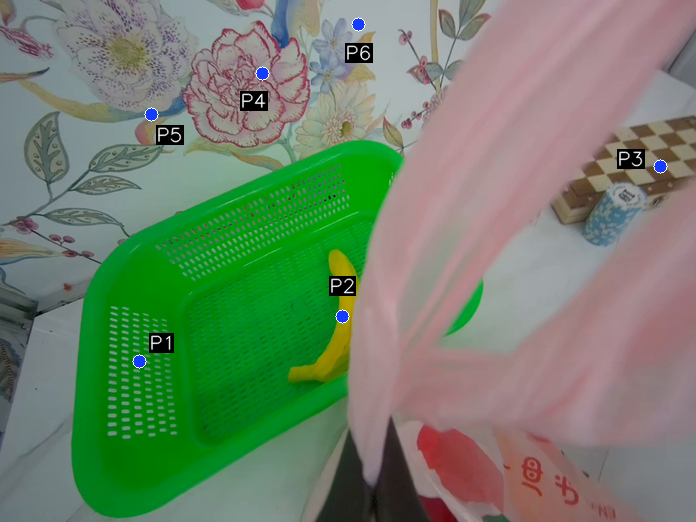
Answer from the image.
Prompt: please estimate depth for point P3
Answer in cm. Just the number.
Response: 36

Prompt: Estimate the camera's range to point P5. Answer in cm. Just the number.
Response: 36

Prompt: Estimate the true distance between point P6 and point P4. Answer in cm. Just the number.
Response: 13

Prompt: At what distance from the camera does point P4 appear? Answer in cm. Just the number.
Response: 36

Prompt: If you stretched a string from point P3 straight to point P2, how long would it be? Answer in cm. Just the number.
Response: 46

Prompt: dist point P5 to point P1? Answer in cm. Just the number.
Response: 26

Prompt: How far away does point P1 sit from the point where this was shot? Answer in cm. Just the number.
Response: 33

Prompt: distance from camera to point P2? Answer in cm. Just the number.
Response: 33

